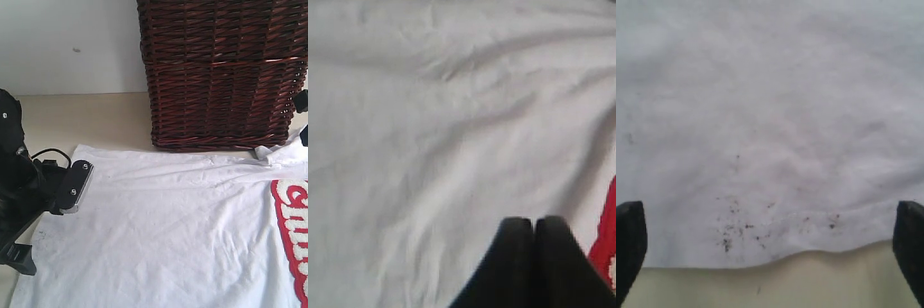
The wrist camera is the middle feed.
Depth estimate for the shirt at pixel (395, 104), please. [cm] 32 cm
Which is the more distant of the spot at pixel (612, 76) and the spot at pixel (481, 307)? the spot at pixel (612, 76)
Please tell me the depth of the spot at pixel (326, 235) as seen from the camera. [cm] 34 cm
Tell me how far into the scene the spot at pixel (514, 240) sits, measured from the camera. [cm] 10 cm
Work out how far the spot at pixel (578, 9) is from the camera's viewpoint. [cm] 28 cm
